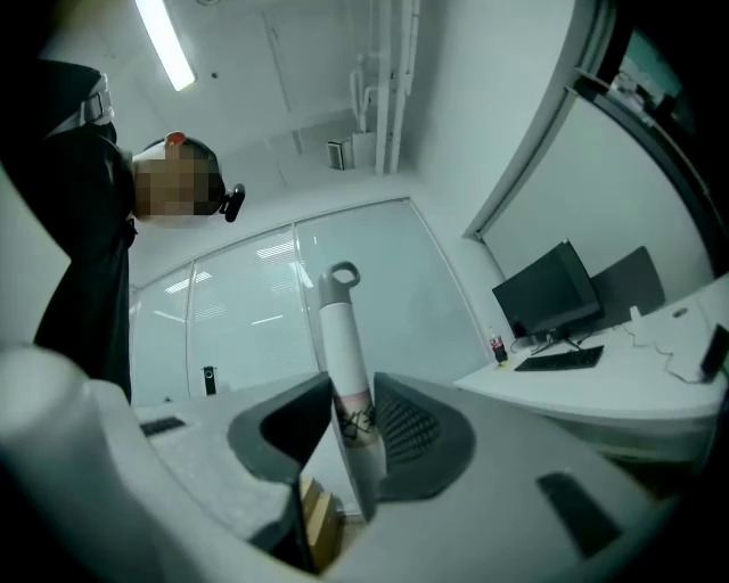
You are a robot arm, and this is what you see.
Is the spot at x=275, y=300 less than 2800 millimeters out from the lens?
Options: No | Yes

Yes

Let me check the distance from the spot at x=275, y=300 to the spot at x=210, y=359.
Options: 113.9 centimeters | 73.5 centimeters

73.5 centimeters

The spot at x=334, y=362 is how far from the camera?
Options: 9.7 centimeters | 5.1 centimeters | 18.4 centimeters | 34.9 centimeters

9.7 centimeters

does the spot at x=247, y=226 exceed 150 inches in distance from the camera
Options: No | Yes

No

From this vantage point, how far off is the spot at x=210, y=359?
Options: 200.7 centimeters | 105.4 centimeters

105.4 centimeters

